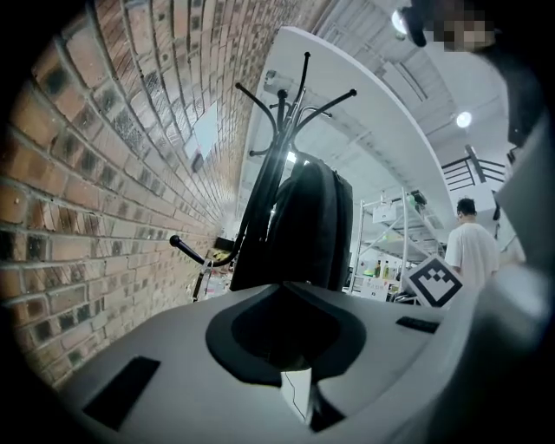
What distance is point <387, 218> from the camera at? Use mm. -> 1241 mm
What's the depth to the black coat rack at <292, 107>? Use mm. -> 347 mm
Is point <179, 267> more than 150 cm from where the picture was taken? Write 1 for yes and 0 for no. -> 0
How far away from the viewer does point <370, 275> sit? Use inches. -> 49.0 in
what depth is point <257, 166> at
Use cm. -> 277.9 cm
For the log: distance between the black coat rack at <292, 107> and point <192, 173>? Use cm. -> 60.4 cm
